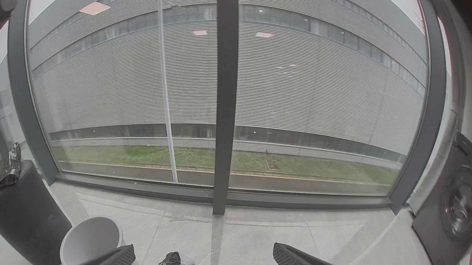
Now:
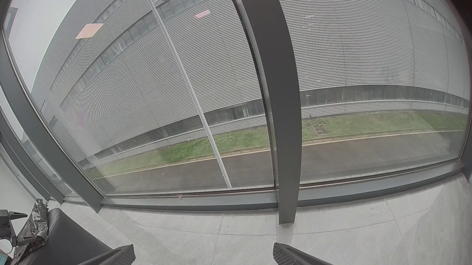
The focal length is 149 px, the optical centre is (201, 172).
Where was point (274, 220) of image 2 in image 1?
[209, 211]
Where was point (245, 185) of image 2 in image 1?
[191, 182]
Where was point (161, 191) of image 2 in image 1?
[120, 175]
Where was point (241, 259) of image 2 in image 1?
[178, 235]
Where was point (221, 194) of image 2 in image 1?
[169, 185]
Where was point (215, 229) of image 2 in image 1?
[161, 211]
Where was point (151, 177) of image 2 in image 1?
[114, 160]
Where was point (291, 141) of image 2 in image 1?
[225, 147]
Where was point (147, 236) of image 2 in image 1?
[99, 211]
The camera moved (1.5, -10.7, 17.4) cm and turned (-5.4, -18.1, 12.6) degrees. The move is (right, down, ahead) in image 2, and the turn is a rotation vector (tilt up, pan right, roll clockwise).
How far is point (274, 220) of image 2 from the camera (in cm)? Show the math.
In image 1: (209, 211)
Lens distortion: too large to triangulate
Estimated depth ≈ 57.8 cm
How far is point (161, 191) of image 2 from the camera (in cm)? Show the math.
In image 1: (120, 175)
Lens distortion: too large to triangulate
Estimated depth ≈ 91.0 cm
